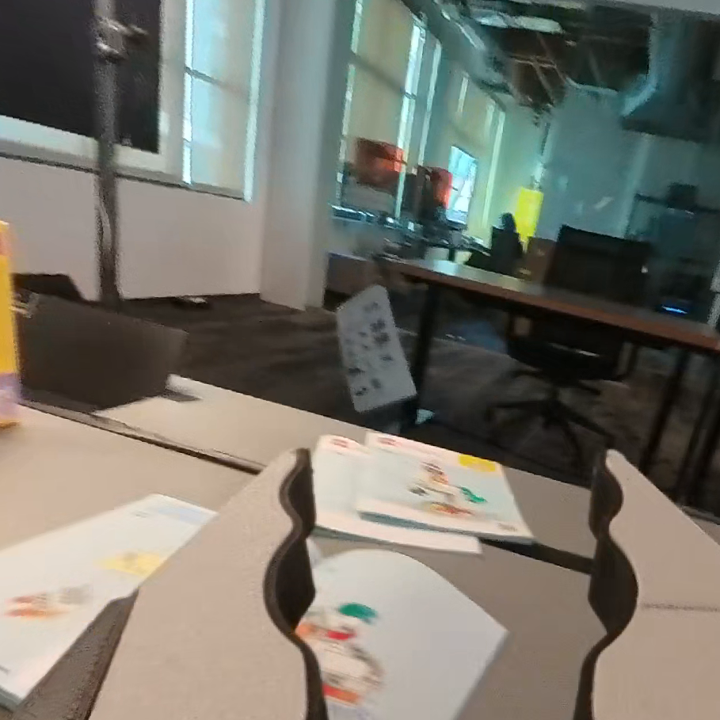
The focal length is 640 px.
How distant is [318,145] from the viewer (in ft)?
18.167

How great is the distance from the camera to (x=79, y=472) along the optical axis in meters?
0.449

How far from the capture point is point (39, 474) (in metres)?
0.438

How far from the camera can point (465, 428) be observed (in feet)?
10.055

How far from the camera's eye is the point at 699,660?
0.068m

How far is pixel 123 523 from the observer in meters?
0.380

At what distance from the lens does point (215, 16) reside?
5.082 metres

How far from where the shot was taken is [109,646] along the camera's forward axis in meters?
0.083
